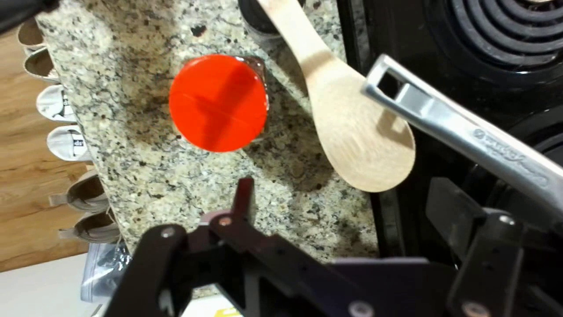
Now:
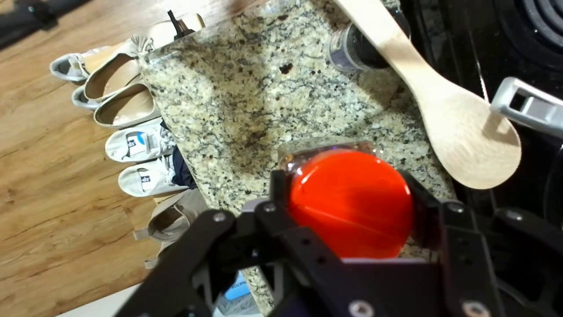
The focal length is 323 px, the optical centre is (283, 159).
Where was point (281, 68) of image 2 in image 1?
[193, 29]
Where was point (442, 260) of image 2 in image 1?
on the gripper
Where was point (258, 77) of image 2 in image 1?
[166, 35]
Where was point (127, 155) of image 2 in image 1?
[60, 113]
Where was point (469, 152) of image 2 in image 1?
[360, 148]
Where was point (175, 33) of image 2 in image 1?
out of view
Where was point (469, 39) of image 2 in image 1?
[390, 27]
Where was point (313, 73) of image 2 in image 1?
[228, 41]
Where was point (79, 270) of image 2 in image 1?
[11, 233]
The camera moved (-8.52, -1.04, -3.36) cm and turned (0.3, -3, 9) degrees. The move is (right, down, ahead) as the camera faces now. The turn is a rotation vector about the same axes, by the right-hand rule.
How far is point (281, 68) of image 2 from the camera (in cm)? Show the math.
Same point in image 1: (193, 29)
Lens distortion: small
Without the rotation = (193, 29) rotated by (-0.3, 3, -9) degrees = (192, 47)
Shift in x = 192 - 281 = -89 px
Pixels from centre = 192 - 283 = -91 px
Depth = (focal length * move right - pixels from centre * move ahead) / shift = (323 * (-8.52) - (-91) * (-3.36)) / (-89) = (-2751.96 - 305.76) / (-89) = -3057.72 / (-89) = 34.4 cm
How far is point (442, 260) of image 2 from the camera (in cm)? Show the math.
Same point in image 1: it moves with the camera, so can't triangulate
Estimated depth ~ 8.7 cm
